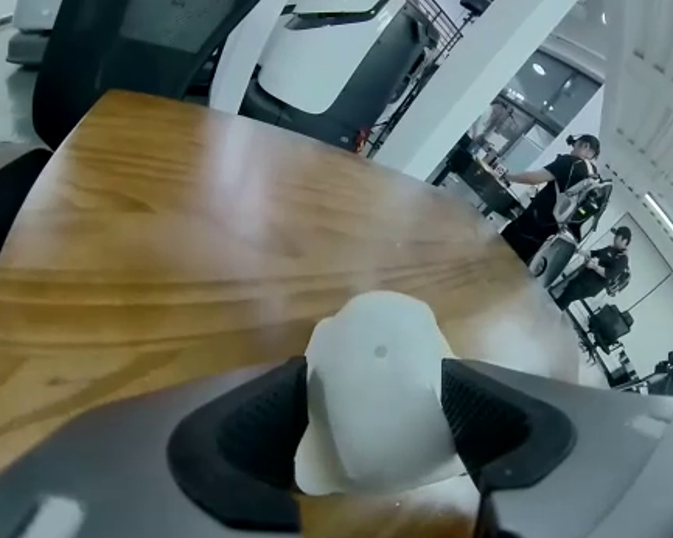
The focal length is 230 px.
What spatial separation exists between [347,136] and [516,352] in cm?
138.7

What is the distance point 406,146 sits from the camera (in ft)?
3.56

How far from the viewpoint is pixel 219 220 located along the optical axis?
0.18 m

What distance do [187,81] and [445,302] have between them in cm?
59.9

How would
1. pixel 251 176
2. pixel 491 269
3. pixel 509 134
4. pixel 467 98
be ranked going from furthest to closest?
pixel 509 134, pixel 467 98, pixel 491 269, pixel 251 176

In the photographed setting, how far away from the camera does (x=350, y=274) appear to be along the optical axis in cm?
21.2

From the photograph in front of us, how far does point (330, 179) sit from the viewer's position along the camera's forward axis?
0.31 m

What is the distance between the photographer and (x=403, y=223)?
13.21 inches

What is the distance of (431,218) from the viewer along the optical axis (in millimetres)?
415

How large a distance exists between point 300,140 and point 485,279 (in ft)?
1.31

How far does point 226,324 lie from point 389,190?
0.35m

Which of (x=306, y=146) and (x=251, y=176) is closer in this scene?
(x=251, y=176)

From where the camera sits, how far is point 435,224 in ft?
1.34

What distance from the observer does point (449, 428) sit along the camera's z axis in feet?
0.25

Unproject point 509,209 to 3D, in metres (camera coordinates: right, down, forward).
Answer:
(1.162, -0.395, 1.299)

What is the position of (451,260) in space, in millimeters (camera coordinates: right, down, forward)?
(182, -12, 344)

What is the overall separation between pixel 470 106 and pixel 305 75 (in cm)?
84.3

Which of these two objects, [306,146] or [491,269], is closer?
[306,146]

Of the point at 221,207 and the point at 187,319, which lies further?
the point at 221,207

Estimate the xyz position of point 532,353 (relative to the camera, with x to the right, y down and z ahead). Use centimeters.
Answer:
(30.8, 14.6, 29.3)

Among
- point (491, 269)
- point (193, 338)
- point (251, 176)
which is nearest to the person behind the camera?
point (193, 338)

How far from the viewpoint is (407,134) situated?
1068 millimetres

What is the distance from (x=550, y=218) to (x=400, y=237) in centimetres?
149.8
